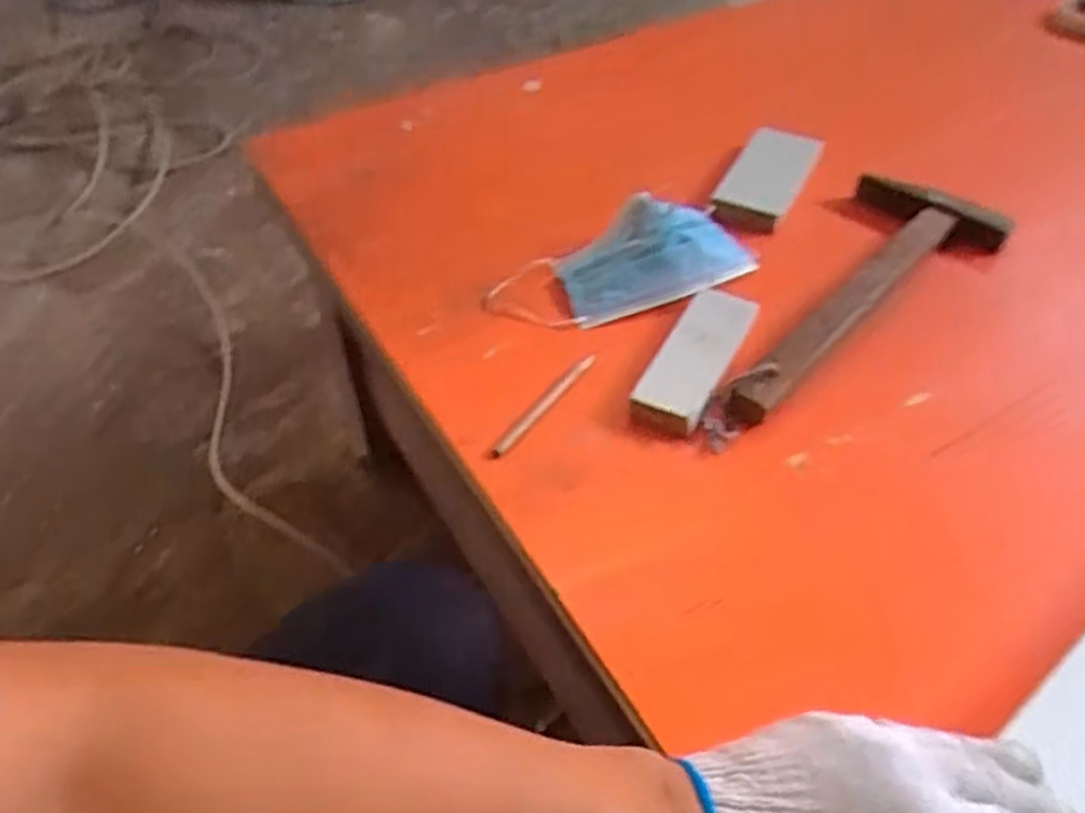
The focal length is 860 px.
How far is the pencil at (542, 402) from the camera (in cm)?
62.3
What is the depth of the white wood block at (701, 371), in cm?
64.5
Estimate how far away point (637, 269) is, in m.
0.68
